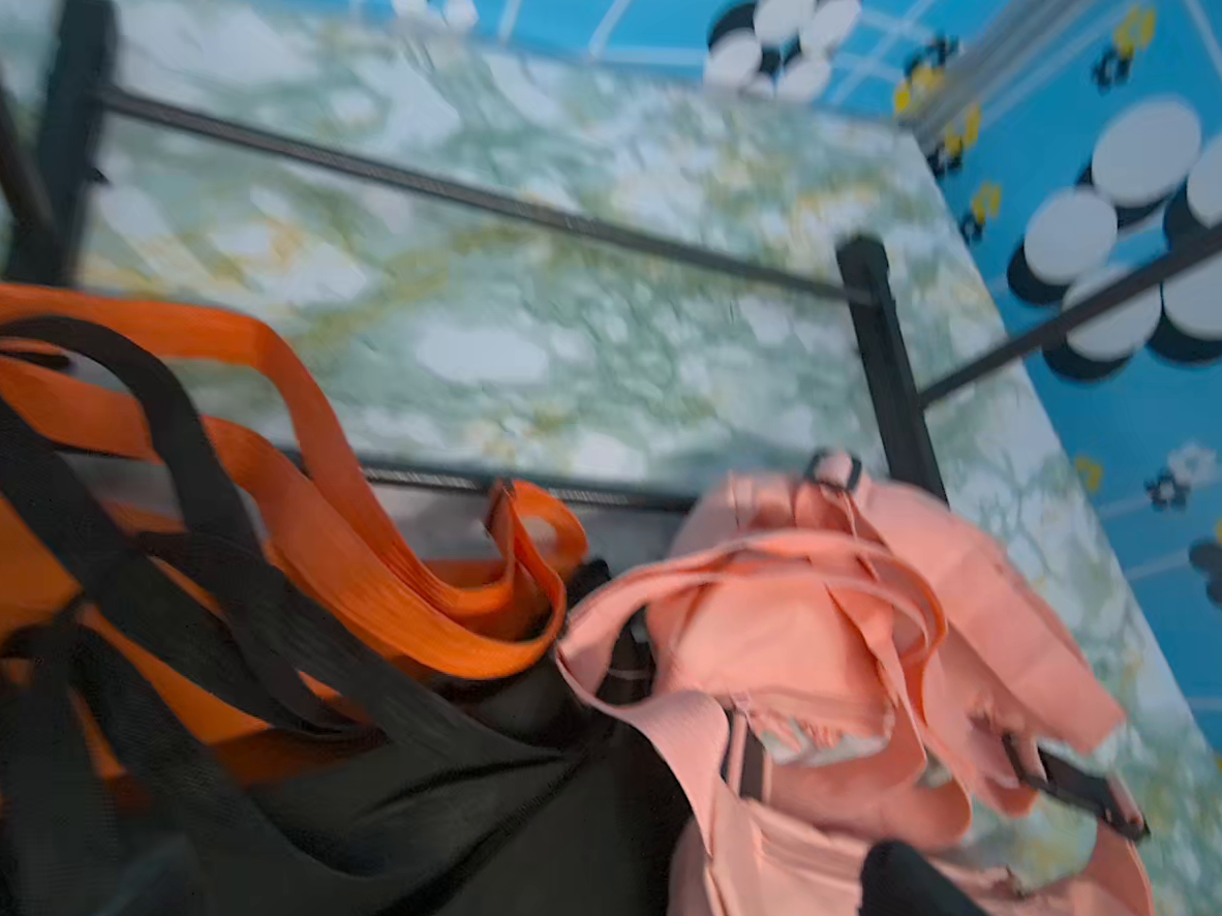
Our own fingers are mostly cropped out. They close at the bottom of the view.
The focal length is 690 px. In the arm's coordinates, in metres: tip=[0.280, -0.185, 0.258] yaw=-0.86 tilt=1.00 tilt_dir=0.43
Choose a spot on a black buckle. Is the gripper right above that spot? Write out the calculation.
Black buckle: pixel (1064, 784)
Where the gripper would land: (307, 872)
Error right in the image ≈ 0.396 m
Error up in the image ≈ 0.039 m
Image right, in the arm's axes = (cos(yaw), sin(yaw)) = (cos(-0.86), sin(-0.86)) = (0.652, -0.758)
Image up, in the arm's axes = (-sin(yaw), cos(yaw)) = (0.758, 0.652)
Move = error right · image right + error up · image up = 0.396 · (0.652, -0.758) + 0.039 · (0.758, 0.652) = (0.288, -0.275) m
New position = tip + move = (0.280, -0.185) + (0.288, -0.275) = (0.568, -0.460) m
Distance to move = √(0.288² + (-0.275)²) = 0.398 m
Lined up (within 0.02 m)? 0.398 ≥ 0.02, so no
